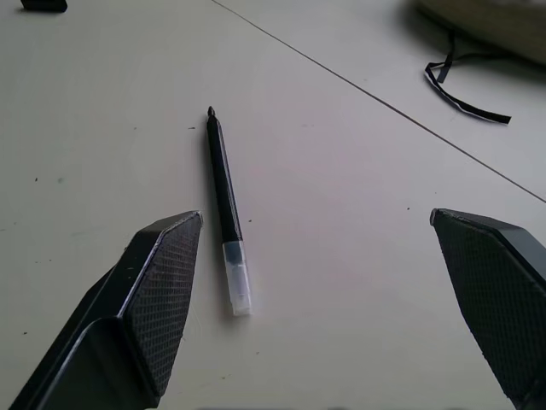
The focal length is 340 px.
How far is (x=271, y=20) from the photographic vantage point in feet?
1.013

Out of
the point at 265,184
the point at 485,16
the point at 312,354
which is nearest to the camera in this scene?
the point at 312,354

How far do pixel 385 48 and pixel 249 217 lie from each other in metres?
0.219

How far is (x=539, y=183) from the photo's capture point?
21.0 centimetres

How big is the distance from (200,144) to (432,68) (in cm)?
20.8

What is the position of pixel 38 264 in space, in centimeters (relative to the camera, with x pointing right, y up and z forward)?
(-10.2, -2.6, 14.7)

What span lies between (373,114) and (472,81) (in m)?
0.106

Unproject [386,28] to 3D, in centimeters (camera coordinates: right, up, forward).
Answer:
(11.1, 16.6, 31.4)

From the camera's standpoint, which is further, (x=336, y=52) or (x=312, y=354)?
(x=336, y=52)

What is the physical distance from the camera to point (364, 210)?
184 millimetres

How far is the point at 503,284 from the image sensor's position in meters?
0.069

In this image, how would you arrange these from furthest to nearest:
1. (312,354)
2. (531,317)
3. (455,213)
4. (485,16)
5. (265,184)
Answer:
(485,16)
(265,184)
(312,354)
(455,213)
(531,317)

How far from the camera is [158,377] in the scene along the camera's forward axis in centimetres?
6.8

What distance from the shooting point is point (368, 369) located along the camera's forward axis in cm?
13.2

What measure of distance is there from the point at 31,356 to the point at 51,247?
4.8 centimetres

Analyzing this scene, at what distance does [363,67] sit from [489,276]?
0.239m

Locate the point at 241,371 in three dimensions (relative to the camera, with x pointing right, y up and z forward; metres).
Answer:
(-0.010, -0.064, 0.128)

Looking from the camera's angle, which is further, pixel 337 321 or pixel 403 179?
pixel 403 179

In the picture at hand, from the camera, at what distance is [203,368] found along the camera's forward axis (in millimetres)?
128

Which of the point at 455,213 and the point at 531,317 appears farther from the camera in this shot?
the point at 455,213

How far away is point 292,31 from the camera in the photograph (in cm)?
30.1

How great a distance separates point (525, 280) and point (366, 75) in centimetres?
23.6

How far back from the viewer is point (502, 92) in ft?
0.875
